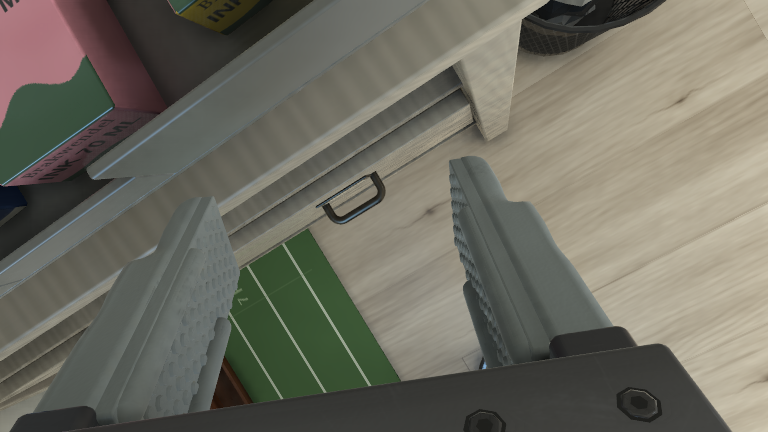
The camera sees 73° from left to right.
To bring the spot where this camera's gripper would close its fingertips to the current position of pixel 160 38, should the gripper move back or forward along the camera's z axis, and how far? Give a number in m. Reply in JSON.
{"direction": "forward", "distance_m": 0.028}

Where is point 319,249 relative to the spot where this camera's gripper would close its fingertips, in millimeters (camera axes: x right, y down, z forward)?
(-117, 67, 886)

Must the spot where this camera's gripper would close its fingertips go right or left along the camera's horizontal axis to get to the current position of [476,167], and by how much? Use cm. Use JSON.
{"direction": "right", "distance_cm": 3.8}

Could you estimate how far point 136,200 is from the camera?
19.0cm

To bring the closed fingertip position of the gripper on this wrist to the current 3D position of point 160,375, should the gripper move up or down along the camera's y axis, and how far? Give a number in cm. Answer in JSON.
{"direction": "down", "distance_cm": 3.0}

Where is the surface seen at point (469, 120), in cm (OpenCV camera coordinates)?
(12.1, -13.5, 73.1)

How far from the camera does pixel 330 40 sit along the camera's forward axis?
0.489 ft

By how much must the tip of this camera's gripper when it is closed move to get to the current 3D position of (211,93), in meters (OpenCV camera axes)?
(-0.032, -0.033, -0.017)

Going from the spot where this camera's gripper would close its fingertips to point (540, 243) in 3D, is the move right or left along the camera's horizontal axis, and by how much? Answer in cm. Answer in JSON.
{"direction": "right", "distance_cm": 4.5}

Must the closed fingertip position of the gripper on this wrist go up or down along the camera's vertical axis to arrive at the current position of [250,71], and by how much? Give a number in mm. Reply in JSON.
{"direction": "up", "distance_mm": 39}

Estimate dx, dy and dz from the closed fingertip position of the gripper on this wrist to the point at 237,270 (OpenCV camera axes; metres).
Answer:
(-0.031, 0.016, 0.002)

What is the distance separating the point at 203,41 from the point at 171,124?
2.06 inches

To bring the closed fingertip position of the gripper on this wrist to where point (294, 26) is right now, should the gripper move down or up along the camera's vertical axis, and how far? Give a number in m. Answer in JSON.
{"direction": "up", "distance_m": 0.048}

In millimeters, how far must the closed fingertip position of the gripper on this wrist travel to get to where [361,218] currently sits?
867

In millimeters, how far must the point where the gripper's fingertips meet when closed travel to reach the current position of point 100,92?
81

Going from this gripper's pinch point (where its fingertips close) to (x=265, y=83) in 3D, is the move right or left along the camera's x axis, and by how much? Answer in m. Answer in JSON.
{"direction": "left", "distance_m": 0.022}

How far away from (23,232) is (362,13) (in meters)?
0.160

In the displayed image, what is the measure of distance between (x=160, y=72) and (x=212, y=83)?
60 millimetres

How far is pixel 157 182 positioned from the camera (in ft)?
0.602

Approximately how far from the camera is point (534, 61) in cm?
92.4
